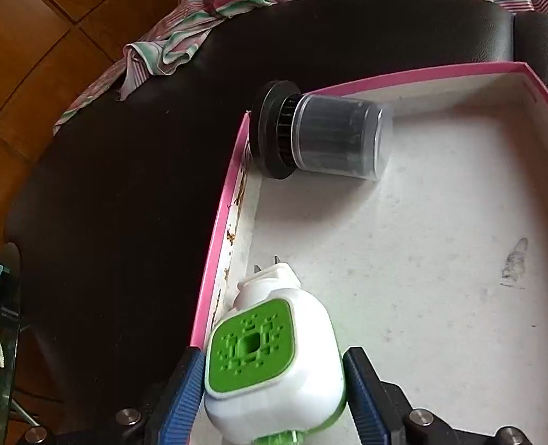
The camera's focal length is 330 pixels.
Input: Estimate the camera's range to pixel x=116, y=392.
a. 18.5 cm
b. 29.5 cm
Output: a. 18.5 cm
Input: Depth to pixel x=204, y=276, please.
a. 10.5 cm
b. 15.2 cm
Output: b. 15.2 cm
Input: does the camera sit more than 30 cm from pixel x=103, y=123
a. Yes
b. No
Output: a. Yes
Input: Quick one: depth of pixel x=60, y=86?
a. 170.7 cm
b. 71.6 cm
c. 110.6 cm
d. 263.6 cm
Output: b. 71.6 cm
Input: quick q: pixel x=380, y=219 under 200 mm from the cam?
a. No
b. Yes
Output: b. Yes
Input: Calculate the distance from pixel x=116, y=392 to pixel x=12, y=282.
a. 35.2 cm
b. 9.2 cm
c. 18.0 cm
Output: a. 35.2 cm
